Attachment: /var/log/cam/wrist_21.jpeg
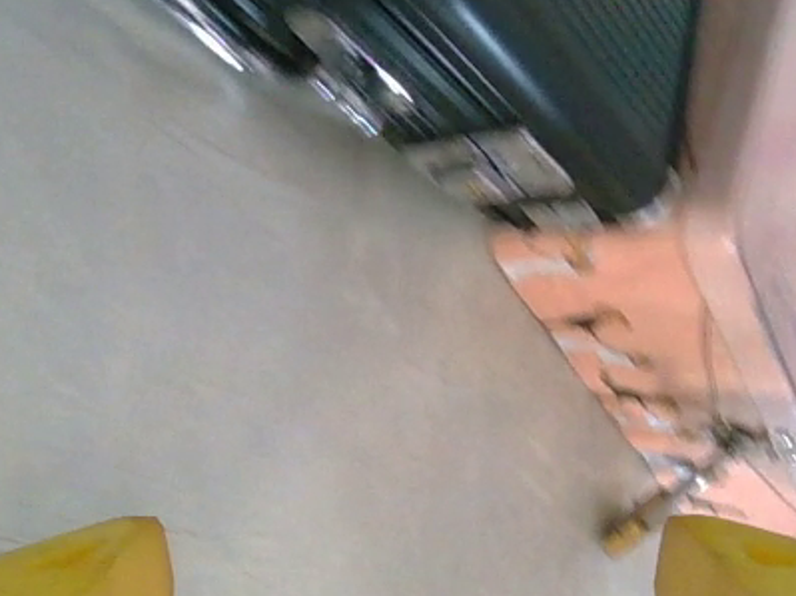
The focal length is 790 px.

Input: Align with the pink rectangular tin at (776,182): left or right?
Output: right
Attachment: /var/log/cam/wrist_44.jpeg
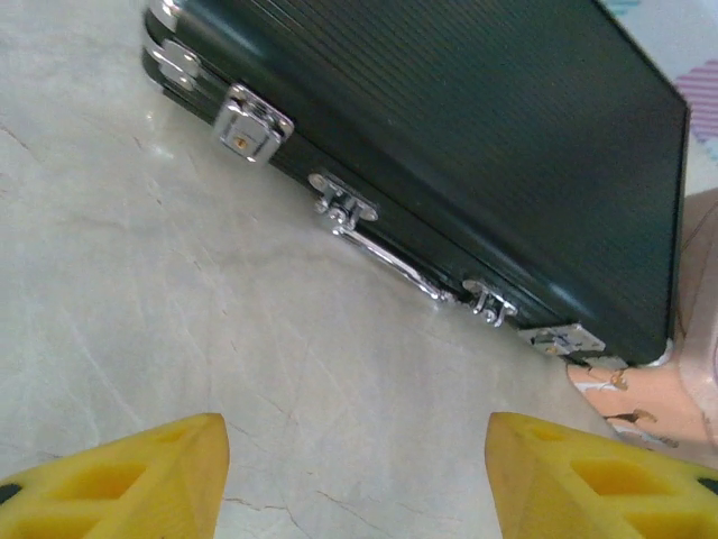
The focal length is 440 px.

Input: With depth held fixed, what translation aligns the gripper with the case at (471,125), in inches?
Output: right 2.0 and up 1.8
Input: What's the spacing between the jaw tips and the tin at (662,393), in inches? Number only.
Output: 9.3
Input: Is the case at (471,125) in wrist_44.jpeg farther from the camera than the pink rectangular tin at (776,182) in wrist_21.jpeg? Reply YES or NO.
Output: NO
